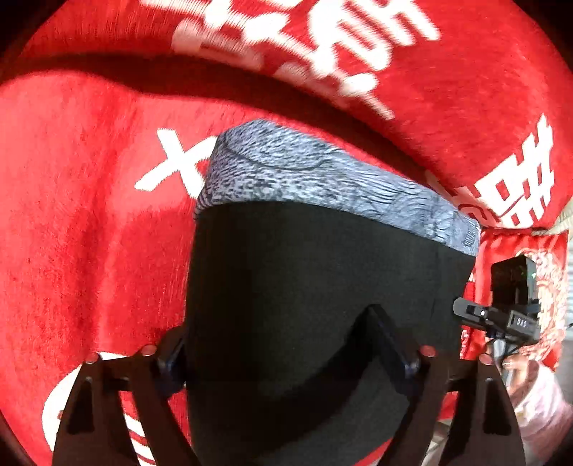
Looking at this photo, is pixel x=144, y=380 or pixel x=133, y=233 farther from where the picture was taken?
pixel x=133, y=233
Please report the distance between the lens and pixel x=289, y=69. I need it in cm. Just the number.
11.7
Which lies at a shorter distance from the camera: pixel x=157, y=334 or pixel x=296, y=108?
pixel x=157, y=334
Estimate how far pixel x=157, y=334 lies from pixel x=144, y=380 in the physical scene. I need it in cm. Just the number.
7.4
